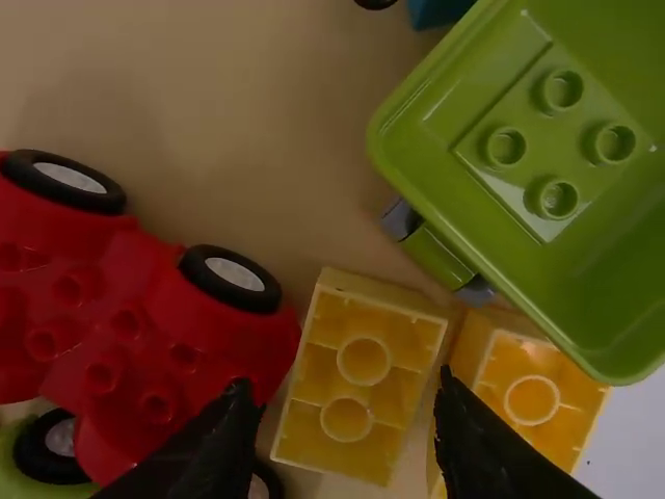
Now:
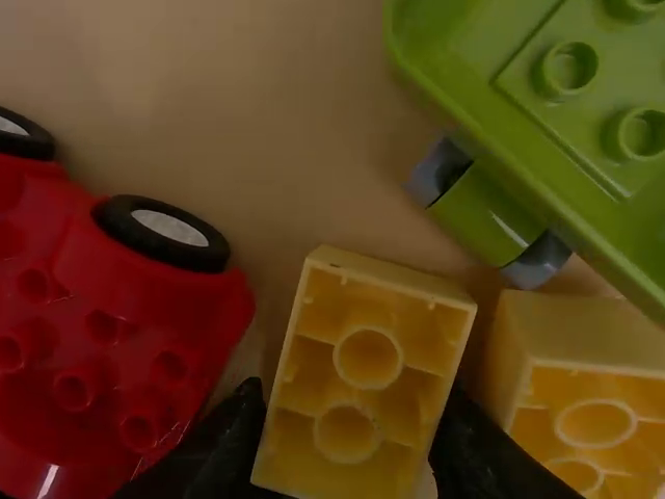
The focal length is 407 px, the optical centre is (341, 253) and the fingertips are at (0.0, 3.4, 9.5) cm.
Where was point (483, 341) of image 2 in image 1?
[452, 342]
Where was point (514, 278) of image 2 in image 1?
[467, 298]
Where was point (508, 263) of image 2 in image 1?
[459, 288]
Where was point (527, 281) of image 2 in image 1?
[476, 300]
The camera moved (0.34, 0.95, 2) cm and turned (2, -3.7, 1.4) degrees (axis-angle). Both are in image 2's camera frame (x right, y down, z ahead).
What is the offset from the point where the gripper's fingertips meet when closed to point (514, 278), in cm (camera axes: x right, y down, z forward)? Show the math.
Same point in image 1: (467, 298)
Lens distortion: small
Without the rotation = (467, 298) rotated by (-2, 3.7, -1.4) degrees = (498, 310)
Shift in y = 310 - 278 = 32 px
Pixels from centre = 310 - 253 = 57 px
Depth = (focal length × move down - pixels from centre × move ahead) / shift = (407 × 0.95 - 57 × 2) / 32 = (386.65 - 114) / 32 = 272.65 / 32 = 8.5 cm
Right of the camera = (x - centre x) × depth / focal length = (514 - 341) × 8.5 / 407 = 3.6 cm
Down from the camera = (y - centre y) × depth / focal length = (278 - 253) × 8.5 / 407 = 0.5 cm
Offset = (right, down, depth) - fingertips = (3.6, 0.5, 8.5) - (0.0, 3.4, 9.5) = (3.6, -2.9, -1.0) cm
If I closed now, would that point be between the fingertips? no
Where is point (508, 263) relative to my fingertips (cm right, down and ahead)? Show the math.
Same point in image 1: (459, 288)
Lens distortion: small
Without the rotation = (459, 288) rotated by (-2, 3.7, -1.4) degrees = (490, 300)
Shift in y = 300 - 263 = 37 px
Pixels from centre = 300 - 253 = 47 px
Depth = (focal length × move down - pixels from centre × move ahead) / shift = (407 × 0.95 - 47 × 2) / 37 = (386.65 - 94) / 37 = 292.65 / 37 = 7.9 cm
Right of the camera = (x - centre x) × depth / focal length = (508 - 341) × 7.9 / 407 = 3.2 cm
Down from the camera = (y - centre y) × depth / focal length = (263 - 253) × 7.9 / 407 = 0.2 cm
Offset = (right, down, depth) - fingertips = (3.2, 0.2, 7.9) - (0.0, 3.4, 9.5) = (3.2, -3.2, -1.6) cm
If I closed now, would that point be between the fingertips? no
